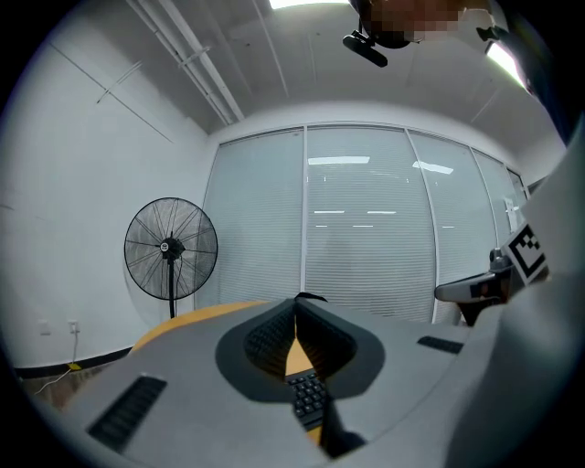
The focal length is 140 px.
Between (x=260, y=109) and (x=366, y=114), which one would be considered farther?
(x=260, y=109)

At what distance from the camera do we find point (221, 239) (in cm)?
116.6

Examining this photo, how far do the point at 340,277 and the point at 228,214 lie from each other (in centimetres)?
109.7

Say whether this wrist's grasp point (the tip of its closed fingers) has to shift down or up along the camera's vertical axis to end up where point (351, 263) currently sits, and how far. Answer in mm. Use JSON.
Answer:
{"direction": "down", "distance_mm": 160}

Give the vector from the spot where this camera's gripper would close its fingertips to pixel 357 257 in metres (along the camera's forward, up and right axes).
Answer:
(0.823, -0.114, 0.451)

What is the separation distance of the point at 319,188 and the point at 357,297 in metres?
0.881

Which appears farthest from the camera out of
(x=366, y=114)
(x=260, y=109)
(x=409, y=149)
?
(x=260, y=109)

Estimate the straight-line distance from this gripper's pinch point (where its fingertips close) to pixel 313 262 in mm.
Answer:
899

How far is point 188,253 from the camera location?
0.926m

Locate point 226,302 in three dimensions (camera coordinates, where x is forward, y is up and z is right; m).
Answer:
(1.054, -0.591, -0.588)

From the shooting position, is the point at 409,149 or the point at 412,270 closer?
the point at 412,270

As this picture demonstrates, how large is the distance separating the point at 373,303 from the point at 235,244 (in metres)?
1.183

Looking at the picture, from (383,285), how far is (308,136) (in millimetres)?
1473

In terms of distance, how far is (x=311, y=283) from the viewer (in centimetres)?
95.9

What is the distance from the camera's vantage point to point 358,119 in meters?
1.114

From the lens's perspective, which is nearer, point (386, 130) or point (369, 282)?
point (369, 282)

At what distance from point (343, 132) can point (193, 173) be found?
166.5cm

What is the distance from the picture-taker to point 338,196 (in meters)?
1.037

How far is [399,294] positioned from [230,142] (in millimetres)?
2261

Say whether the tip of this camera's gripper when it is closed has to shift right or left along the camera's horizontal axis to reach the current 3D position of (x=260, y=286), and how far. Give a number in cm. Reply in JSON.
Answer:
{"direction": "left", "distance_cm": 26.8}

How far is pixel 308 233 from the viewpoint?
3.379 ft

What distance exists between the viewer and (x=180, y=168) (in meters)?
1.120

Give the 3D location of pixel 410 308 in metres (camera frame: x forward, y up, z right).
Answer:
(0.783, -0.566, 0.885)

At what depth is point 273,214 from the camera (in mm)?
1113

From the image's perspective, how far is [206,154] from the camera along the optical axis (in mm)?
1421

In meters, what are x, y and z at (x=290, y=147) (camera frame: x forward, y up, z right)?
(1.211, 0.843, -0.038)

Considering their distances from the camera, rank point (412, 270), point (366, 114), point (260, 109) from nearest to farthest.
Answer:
point (412, 270)
point (366, 114)
point (260, 109)
